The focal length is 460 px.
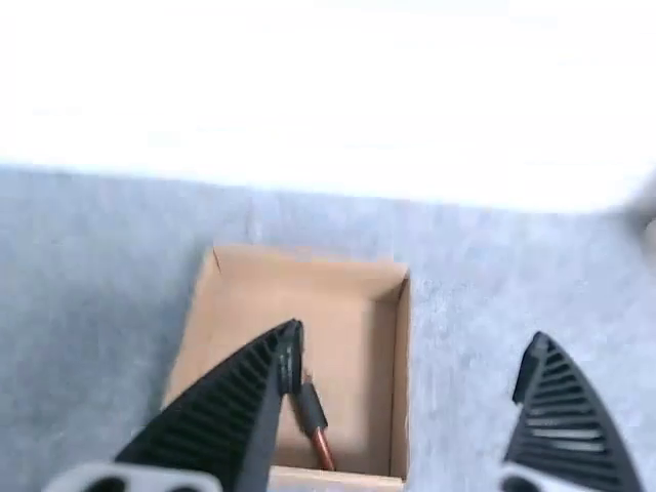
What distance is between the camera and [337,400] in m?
0.347

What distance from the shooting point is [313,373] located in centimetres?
35.7

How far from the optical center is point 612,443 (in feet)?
0.265

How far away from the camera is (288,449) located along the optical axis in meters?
0.327

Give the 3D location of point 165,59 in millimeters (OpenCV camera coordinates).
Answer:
(-128, -137, 341)

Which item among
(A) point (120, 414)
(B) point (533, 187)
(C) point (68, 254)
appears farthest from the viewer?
(B) point (533, 187)

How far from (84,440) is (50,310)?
0.365 ft

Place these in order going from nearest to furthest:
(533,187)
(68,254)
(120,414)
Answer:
(120,414) < (68,254) < (533,187)

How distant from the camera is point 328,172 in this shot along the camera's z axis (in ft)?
1.422

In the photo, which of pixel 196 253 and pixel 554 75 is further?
pixel 196 253

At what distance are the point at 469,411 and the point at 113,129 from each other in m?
0.374

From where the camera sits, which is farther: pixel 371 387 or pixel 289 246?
pixel 289 246

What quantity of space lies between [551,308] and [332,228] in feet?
0.672

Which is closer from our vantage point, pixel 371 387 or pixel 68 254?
pixel 371 387

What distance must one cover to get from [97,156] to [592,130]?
17.07 inches

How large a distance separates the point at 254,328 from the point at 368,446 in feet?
0.409

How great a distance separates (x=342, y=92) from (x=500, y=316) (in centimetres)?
22.6

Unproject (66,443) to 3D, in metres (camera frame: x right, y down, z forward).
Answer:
(-0.190, 0.137, 0.322)

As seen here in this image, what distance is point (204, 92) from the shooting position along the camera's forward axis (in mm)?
364

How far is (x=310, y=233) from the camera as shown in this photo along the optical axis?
42.7 centimetres

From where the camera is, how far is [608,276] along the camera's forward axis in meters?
0.421

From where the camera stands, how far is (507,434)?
0.343 meters

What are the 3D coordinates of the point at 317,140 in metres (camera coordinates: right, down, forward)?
(-0.020, -0.092, 0.401)
